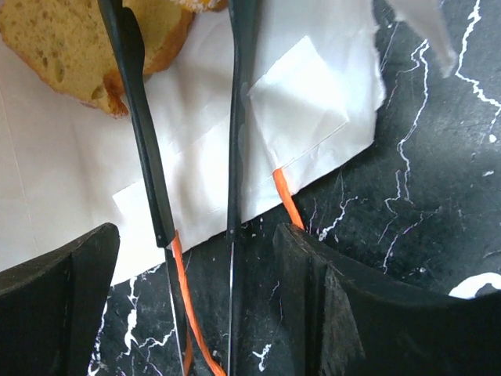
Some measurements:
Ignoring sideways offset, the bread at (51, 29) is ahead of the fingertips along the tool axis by 4.3 inches.
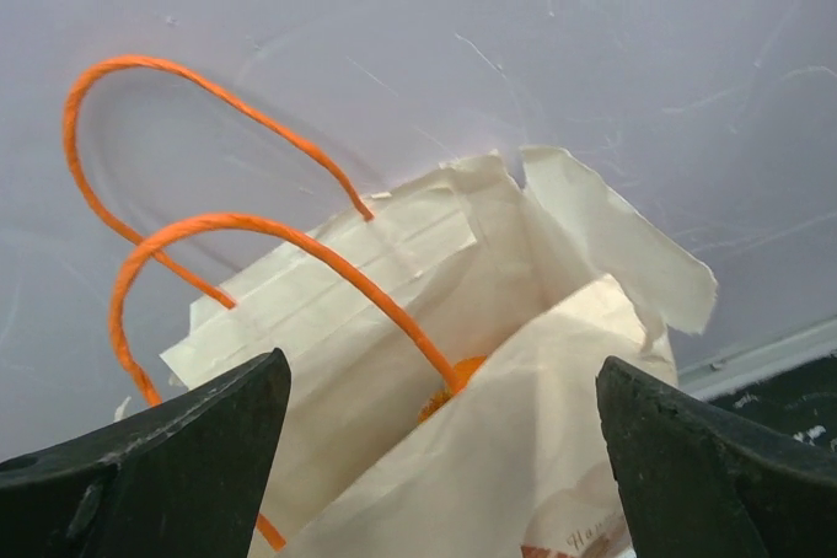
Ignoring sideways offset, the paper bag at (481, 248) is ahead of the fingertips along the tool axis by 4.5 inches.
